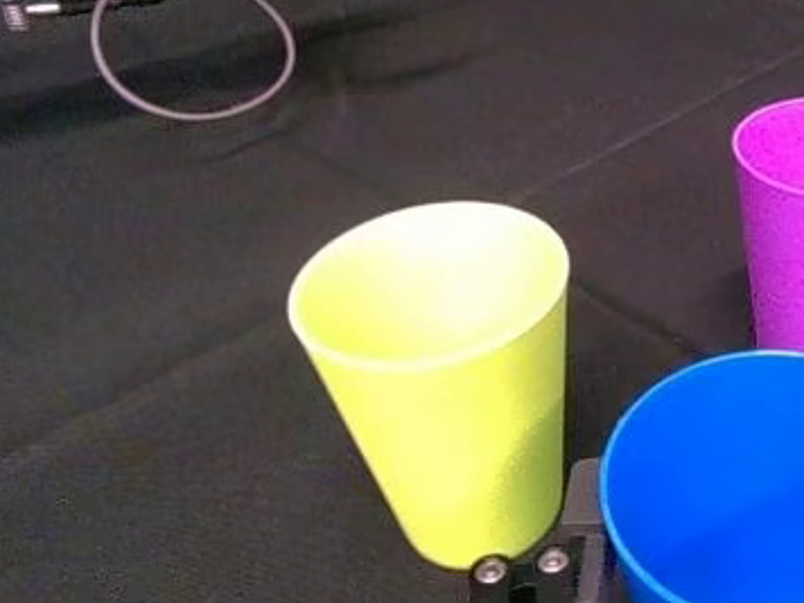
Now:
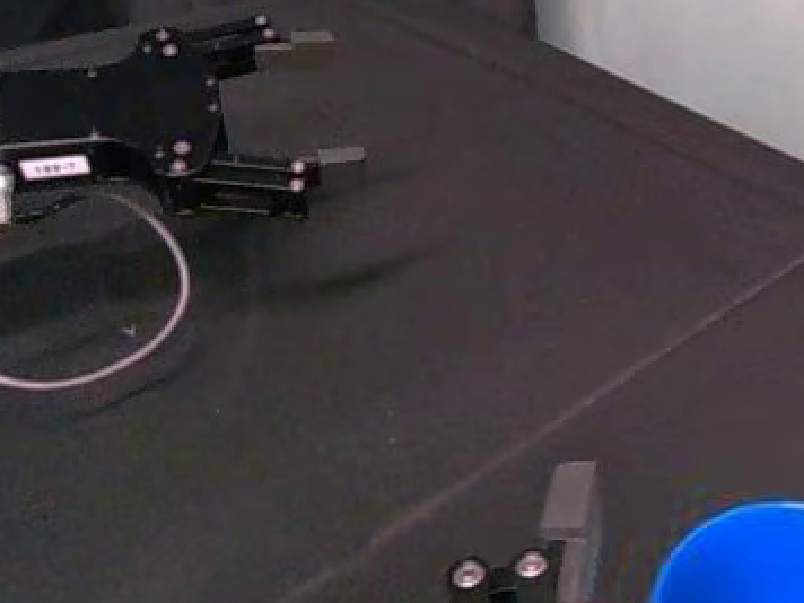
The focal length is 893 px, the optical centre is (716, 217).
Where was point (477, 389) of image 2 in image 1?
[544, 130]
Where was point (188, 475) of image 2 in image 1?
[308, 189]
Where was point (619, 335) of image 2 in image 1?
[661, 94]
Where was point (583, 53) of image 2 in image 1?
out of view
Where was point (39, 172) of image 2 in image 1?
out of view
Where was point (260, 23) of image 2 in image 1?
out of view
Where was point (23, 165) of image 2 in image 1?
out of view
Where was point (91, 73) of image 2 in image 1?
out of view
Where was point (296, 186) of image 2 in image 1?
out of view
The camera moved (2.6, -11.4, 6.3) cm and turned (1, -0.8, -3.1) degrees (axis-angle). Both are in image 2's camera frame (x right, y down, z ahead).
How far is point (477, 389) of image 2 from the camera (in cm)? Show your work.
In image 1: (544, 130)
Lens distortion: small
Corrected for the turn = (544, 130) rotated by (-1, 0.8, 3.1) degrees = (562, 137)
Shift in y = 137 − 389 = -252 px
Pixels from centre = 137 − 217 = -80 px
Depth = (focal length × move down − pixels from centre × move ahead) ÷ shift = (893 × (-11.4) − (-80) × 6.3) ÷ (-252) = (-10180.2 − (-504)) ÷ (-252) = -9676.2 ÷ (-252) = 38.4 cm
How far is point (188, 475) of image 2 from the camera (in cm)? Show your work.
In image 1: (308, 189)
Lens distortion: small
Corrected for the turn = (308, 189) rotated by (-1, 0.8, 3.1) degrees = (325, 183)
Shift in y = 183 − 475 = -292 px
Pixels from centre = 183 − 217 = -34 px
Depth = (focal length × move down − pixels from centre × move ahead) ÷ shift = (893 × (-11.4) − (-34) × 6.3) ÷ (-292) = (-10180.2 − (-214.2)) ÷ (-292) = -9966 ÷ (-292) = 34.1 cm
